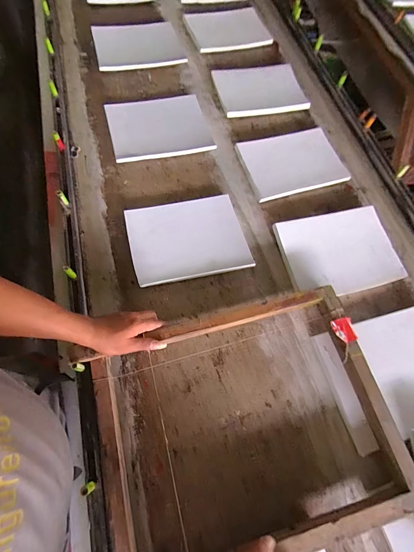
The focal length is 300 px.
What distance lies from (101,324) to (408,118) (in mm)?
1318

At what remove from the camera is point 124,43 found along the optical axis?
0.964m

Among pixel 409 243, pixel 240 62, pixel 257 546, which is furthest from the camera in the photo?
pixel 240 62

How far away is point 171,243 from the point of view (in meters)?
0.687

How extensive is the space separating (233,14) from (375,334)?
3.700ft

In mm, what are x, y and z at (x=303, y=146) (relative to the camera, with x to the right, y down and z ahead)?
(256, -344, 787)

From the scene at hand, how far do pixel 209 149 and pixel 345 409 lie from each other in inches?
27.22

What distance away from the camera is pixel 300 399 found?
1.901 ft

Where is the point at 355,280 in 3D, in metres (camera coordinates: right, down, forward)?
(0.344, 0.010, 0.689)

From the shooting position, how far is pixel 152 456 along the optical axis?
0.533 meters

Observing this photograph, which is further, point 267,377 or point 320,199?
point 320,199

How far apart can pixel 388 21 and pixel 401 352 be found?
120.1cm

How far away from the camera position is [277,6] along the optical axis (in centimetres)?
106.0

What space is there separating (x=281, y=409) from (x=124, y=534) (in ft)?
1.069

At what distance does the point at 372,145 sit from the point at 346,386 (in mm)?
663

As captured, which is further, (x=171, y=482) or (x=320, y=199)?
(x=320, y=199)

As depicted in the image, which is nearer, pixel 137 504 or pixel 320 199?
pixel 137 504

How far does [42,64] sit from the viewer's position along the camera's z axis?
0.861 meters

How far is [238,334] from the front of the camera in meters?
0.629

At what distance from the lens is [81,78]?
0.841m

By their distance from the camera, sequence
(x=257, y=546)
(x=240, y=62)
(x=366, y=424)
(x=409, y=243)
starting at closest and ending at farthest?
(x=257, y=546), (x=366, y=424), (x=409, y=243), (x=240, y=62)

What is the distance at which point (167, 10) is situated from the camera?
3.256ft

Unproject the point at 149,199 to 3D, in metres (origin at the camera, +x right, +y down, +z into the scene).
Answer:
(-0.141, -0.185, 0.724)
